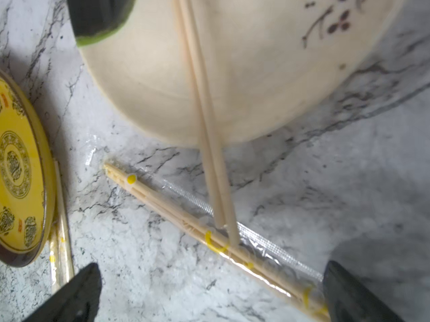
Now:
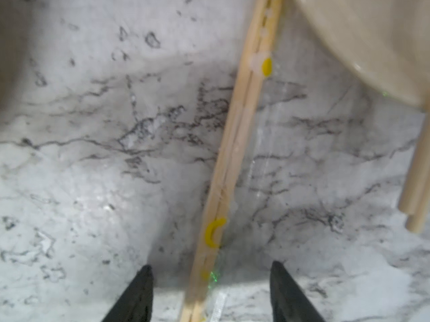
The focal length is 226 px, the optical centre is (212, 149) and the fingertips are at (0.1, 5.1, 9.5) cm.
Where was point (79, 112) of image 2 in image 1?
[92, 191]
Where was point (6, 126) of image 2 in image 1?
[74, 203]
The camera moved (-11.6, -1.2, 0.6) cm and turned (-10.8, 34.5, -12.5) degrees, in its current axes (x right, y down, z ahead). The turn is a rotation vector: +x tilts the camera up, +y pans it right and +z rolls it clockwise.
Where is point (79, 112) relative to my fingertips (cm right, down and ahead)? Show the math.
Match in image 1: (92, 191)
Lens distortion: small
Without the rotation = (92, 191) rotated by (10.8, -34.5, 12.5) degrees = (-226, 89)
Shift in x = -226 - 79 = -305 px
Pixels from centre = -226 - 212 = -438 px
Depth = (focal length * move right - pixels from centre * move ahead) / shift = (226 * (-11.6) - (-438) * 0.6) / (-305) = (-2621.6 - (-262.8)) / (-305) = -2358.8 / (-305) = 7.7 cm
Right of the camera = (x - centre x) * depth / focal length = (79 - 212) * 7.7 / 226 = -4.5 cm
Down from the camera = (y - centre y) * depth / focal length = (112 - 149) * 7.7 / 226 = -1.3 cm
From the fingertips = (right, down, depth) - fingertips = (-4.5, -1.3, 7.7) - (0.1, 5.1, 9.5) = (-4.6, -6.4, -1.8) cm
Between the fingers? no
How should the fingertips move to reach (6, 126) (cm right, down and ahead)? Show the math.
Match in image 1: (74, 203)
Lens distortion: small
Without the rotation = (74, 203) rotated by (10.8, -34.5, 12.5) degrees = (-299, 103)
Shift in x = -299 - 6 = -305 px
Pixels from centre = -299 - 212 = -511 px
Depth = (focal length * move right - pixels from centre * move ahead) / shift = (226 * (-11.6) - (-511) * 0.6) / (-305) = (-2621.6 - (-306.6)) / (-305) = -2315 / (-305) = 7.6 cm
Right of the camera = (x - centre x) * depth / focal length = (6 - 212) * 7.6 / 226 = -6.9 cm
Down from the camera = (y - centre y) * depth / focal length = (126 - 149) * 7.6 / 226 = -0.8 cm
From the fingertips = (right, down, depth) - fingertips = (-6.9, -0.8, 7.6) - (0.1, 5.1, 9.5) = (-7.0, -5.9, -1.9) cm
Between the fingers? no
